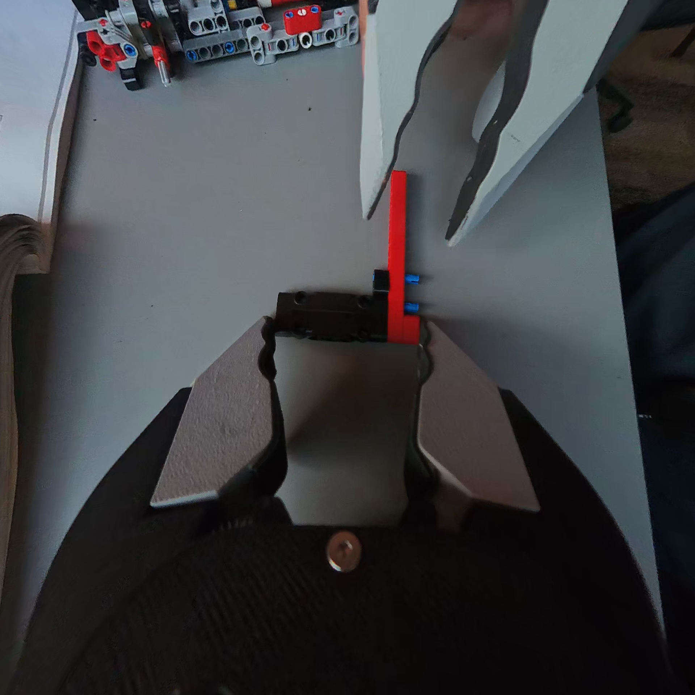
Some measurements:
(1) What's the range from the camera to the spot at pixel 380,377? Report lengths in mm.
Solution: 147 mm
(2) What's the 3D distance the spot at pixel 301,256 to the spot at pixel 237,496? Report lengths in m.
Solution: 0.128 m
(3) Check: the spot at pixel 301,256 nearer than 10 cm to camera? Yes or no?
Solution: no
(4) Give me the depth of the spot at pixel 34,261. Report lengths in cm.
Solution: 15.0 cm
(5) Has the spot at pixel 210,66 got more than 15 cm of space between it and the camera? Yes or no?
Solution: yes
